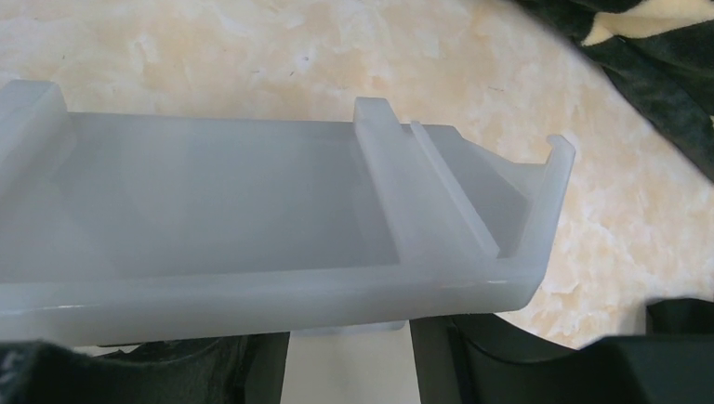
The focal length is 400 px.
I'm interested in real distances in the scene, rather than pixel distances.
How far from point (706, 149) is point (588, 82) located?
112mm

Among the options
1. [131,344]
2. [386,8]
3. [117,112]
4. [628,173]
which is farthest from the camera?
[628,173]

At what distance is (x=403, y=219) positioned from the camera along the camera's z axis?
10.4 cm

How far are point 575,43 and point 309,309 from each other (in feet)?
1.000

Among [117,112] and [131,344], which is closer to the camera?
[131,344]

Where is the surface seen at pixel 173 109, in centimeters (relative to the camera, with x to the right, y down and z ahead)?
(-9.0, -4.6, 19.9)

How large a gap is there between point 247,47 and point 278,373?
0.169 m

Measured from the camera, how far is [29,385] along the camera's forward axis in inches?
1.29

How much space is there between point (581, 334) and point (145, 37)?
31.8 centimetres

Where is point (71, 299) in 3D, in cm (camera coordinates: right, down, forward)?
(-5.2, 1.8, 7.3)

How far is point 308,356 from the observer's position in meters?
0.206

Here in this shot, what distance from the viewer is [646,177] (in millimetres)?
312

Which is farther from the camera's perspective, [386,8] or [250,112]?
[386,8]

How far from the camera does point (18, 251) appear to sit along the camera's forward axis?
0.336 ft

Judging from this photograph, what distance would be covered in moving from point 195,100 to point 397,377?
0.596 ft

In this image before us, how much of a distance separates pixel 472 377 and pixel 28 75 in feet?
0.715

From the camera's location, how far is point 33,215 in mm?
113

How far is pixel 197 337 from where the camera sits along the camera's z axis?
79 millimetres

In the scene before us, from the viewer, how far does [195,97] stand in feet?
0.667

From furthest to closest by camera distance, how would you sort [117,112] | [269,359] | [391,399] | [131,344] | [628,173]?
[628,173]
[391,399]
[117,112]
[269,359]
[131,344]

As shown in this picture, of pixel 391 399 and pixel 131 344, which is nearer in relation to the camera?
pixel 131 344

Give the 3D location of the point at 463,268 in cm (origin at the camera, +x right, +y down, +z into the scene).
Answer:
(2.4, 1.5, 8.9)

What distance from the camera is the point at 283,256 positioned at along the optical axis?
0.366 ft
